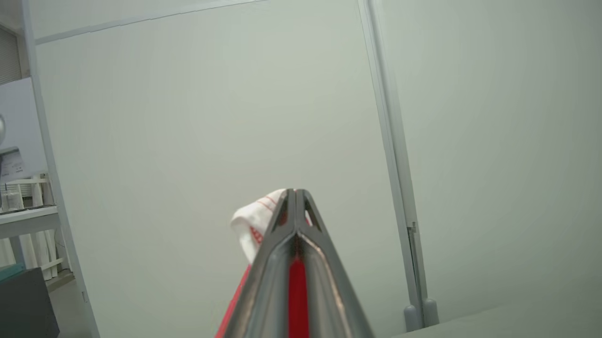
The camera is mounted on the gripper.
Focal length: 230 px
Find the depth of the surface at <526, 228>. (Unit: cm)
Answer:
74.9 cm
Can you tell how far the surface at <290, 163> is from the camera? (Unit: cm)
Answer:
68.5 cm
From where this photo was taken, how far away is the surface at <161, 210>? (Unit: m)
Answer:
0.659 m
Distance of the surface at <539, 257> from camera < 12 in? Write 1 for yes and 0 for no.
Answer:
0
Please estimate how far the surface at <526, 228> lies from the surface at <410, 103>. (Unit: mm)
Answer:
588 mm
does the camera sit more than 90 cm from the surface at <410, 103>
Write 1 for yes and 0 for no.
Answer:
0
